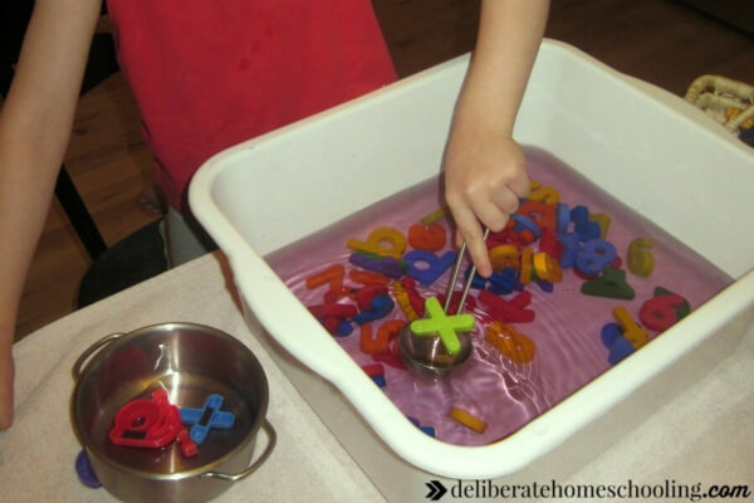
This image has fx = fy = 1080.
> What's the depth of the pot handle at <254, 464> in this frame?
About 68.4 centimetres.
